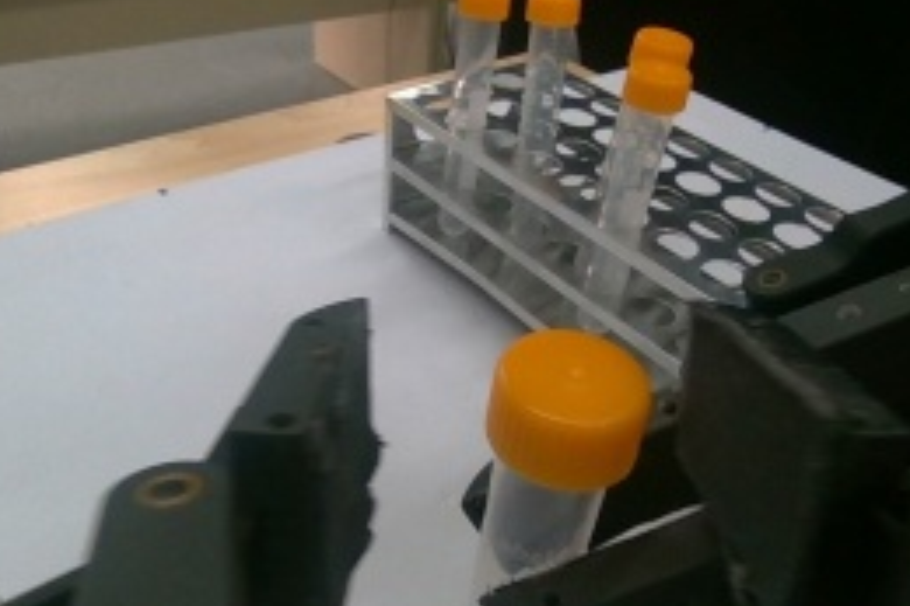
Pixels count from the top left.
the orange cap seen at <572, 390> grip opening (inches):
0.8
the orange cap seen at <572, 390> camera range (inches):
3.9
